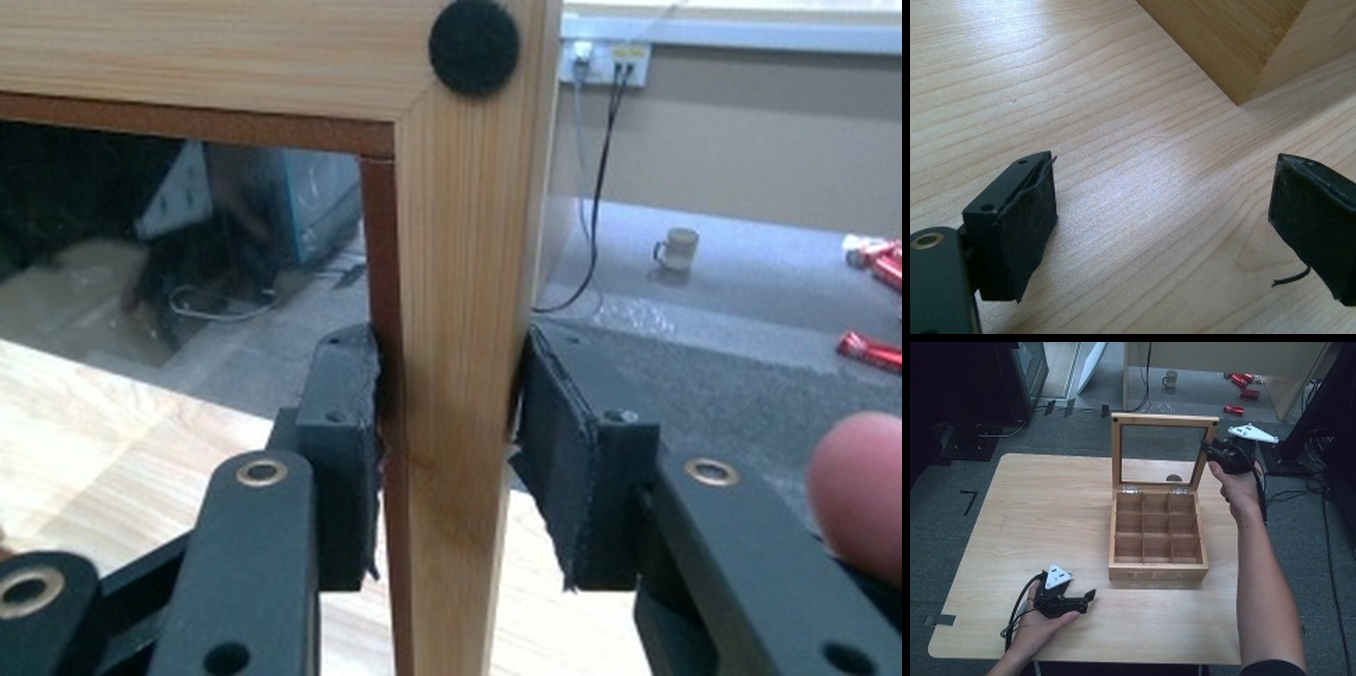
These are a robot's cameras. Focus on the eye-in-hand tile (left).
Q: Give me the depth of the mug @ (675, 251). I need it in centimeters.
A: 185.1 cm
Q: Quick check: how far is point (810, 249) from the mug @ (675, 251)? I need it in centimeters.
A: 43.6 cm
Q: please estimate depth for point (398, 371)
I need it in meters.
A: 0.097 m
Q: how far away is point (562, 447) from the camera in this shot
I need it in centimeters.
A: 8.5 cm
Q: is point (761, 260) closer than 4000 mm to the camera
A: yes
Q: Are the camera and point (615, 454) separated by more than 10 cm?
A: no
